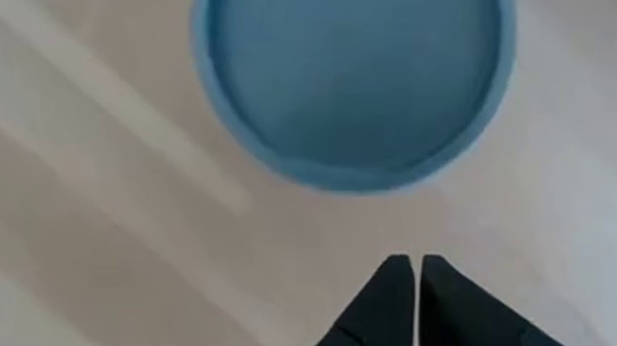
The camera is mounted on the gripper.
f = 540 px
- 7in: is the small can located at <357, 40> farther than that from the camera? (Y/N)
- N
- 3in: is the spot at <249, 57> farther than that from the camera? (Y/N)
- Y
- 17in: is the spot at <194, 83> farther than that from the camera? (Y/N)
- N
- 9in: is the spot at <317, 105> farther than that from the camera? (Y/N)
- N
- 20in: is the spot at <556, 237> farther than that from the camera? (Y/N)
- N
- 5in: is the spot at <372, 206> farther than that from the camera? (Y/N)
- Y
